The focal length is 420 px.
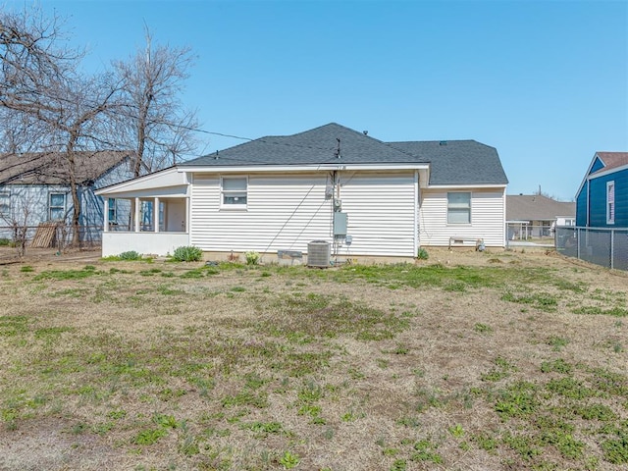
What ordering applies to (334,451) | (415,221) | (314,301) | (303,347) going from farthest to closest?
(415,221)
(314,301)
(303,347)
(334,451)

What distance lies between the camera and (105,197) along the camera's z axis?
49.2 ft

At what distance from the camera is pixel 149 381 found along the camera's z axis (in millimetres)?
3443

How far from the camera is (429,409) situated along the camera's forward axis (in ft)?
9.80

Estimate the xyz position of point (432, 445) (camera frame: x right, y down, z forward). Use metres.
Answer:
(0.70, 1.25, 2.51)

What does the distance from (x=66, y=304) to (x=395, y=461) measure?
6.04m

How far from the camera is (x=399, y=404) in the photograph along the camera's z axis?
3070mm

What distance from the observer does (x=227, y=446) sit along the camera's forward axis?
249cm

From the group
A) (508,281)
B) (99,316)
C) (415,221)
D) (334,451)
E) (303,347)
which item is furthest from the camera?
(415,221)

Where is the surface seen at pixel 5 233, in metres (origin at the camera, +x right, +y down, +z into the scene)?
(-15.35, -0.12, 21.03)

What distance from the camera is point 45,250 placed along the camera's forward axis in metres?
17.7

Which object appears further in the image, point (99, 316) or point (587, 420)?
point (99, 316)

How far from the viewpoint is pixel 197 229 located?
44.0 ft

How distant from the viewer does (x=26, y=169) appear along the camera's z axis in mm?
20625

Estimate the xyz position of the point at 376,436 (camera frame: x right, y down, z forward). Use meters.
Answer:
(0.39, 1.25, 2.63)

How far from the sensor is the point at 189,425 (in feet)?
8.99

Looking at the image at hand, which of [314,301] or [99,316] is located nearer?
[99,316]

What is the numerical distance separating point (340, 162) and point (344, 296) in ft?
18.9

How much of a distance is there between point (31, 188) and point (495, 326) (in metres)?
22.8

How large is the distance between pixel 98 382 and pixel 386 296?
4919 millimetres

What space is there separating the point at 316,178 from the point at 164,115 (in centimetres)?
1469

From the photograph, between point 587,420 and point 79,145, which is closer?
point 587,420

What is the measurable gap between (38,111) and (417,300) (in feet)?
50.3
